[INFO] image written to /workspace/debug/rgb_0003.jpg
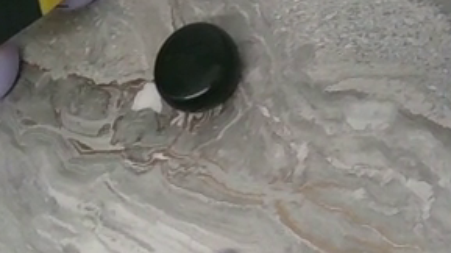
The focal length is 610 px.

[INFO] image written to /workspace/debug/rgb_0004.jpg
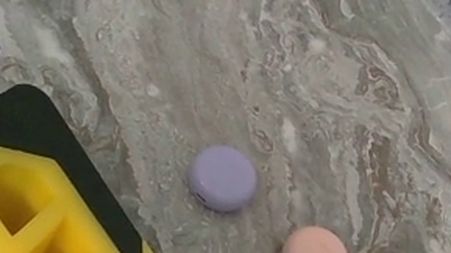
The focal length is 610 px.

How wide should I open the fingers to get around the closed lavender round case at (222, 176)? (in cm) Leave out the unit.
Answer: 5.0
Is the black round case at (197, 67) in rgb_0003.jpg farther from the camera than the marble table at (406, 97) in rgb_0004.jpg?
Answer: No.
